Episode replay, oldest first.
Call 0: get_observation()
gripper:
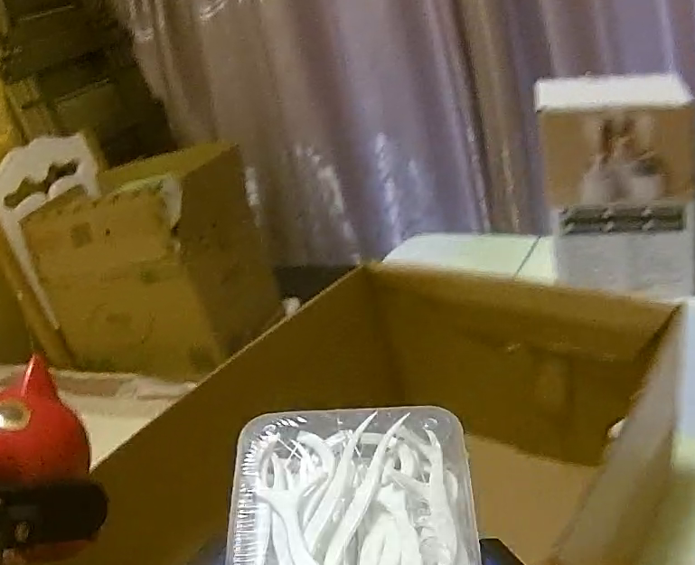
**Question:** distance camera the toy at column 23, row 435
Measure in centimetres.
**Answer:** About 19 centimeters.

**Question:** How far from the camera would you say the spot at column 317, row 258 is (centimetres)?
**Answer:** About 194 centimeters from the camera.

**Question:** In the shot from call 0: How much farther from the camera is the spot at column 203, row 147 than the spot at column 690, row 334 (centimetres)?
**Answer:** It's 80 centimeters farther away.

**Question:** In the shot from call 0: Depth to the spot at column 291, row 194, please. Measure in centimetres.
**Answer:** That's 186 centimeters.

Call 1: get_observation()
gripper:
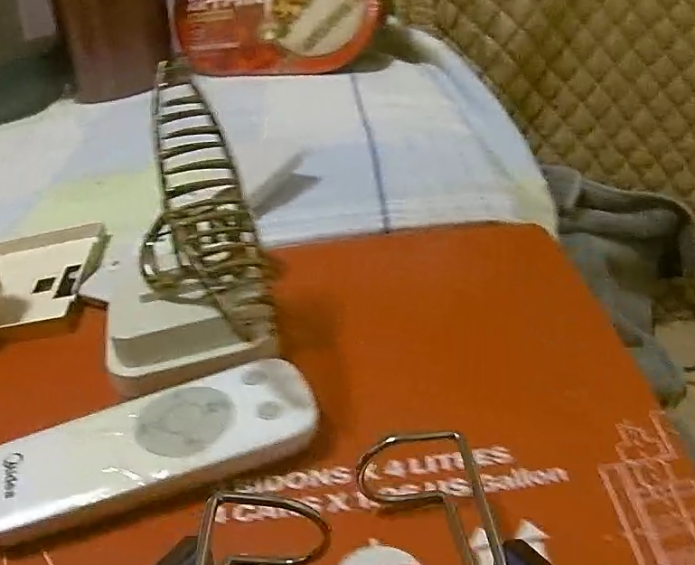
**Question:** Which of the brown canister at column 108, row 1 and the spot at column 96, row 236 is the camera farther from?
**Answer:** That would be the brown canister at column 108, row 1.

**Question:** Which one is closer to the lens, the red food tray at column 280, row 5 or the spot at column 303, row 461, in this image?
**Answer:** It looks like the spot at column 303, row 461 is nearer.

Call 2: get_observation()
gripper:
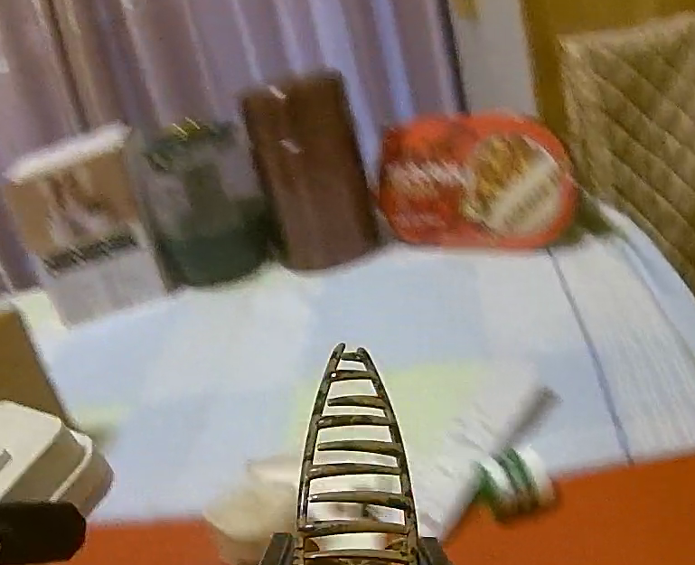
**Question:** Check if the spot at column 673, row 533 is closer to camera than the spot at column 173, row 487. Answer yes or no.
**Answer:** Yes

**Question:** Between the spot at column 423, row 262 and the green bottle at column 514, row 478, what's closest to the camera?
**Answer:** Pretty sure it's the green bottle at column 514, row 478.

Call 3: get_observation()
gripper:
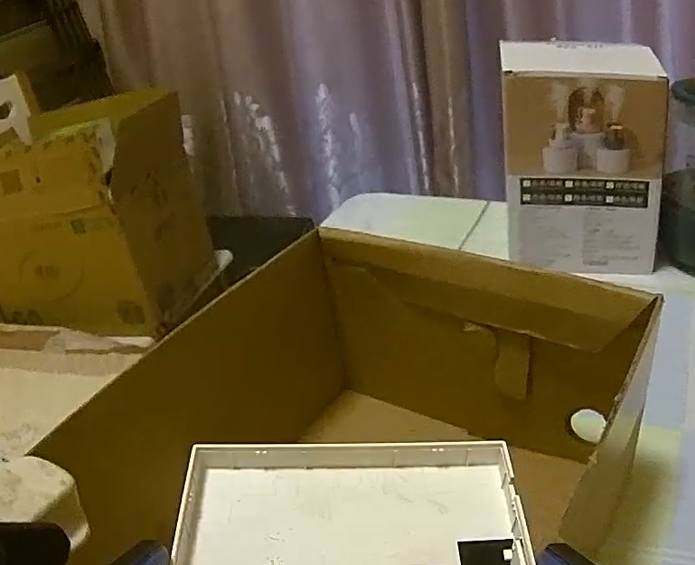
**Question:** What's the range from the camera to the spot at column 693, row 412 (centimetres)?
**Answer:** The camera is 41 centimeters from the spot at column 693, row 412.

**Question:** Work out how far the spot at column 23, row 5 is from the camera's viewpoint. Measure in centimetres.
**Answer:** It's roughly 157 centimeters from the lens.

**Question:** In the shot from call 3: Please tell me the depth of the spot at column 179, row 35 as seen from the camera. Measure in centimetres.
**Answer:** 165 centimeters, roughly.

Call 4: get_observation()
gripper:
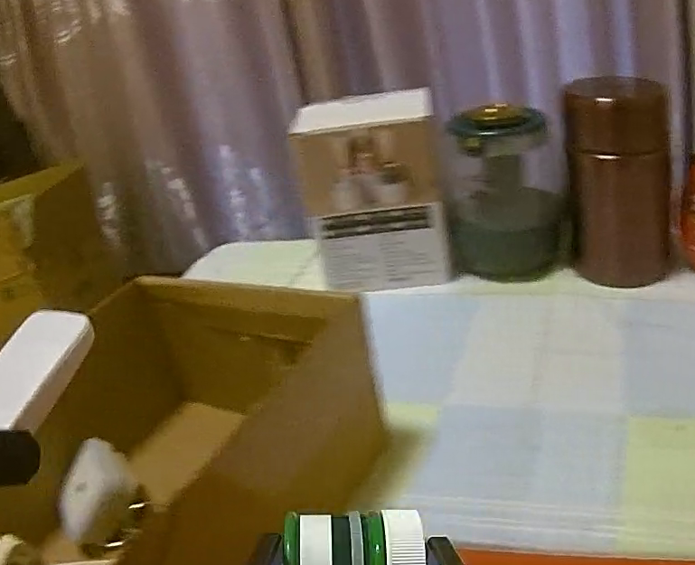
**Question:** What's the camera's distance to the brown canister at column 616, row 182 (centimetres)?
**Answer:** The depth is 60 centimeters.

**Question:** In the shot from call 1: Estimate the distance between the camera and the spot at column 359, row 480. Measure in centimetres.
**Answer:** I'd say 20 centimeters.

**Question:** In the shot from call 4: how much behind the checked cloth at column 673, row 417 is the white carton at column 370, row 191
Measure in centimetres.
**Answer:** About 20 centimeters further away.

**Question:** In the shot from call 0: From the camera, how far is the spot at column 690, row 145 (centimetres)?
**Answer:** I'd estimate 50 centimeters.

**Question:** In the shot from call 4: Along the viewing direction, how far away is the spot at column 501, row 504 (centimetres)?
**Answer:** 42 centimeters or so.

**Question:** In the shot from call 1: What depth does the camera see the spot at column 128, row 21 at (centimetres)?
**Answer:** Its depth is about 58 centimeters.

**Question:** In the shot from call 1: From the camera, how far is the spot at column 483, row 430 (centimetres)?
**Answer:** That's 21 centimeters.

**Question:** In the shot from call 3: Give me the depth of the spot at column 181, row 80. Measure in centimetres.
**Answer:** Estimated at 172 centimeters.

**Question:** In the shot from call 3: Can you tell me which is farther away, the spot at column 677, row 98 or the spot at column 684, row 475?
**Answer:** The spot at column 677, row 98 is more distant.

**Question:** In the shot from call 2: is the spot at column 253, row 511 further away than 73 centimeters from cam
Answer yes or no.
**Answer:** No

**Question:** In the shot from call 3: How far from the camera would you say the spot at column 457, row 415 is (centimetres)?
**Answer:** 42 centimeters from the camera.

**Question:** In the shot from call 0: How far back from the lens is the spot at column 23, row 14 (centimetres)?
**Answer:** It's about 158 centimeters away.

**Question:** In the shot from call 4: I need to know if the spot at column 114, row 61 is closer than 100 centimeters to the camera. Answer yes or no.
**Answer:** No

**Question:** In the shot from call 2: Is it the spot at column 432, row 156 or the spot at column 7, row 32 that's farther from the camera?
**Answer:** The spot at column 7, row 32, by depth.

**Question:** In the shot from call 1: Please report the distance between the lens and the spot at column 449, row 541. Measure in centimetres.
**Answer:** I'd estimate 17 centimeters.

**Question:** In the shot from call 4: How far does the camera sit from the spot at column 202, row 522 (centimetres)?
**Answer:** Around 31 centimeters.

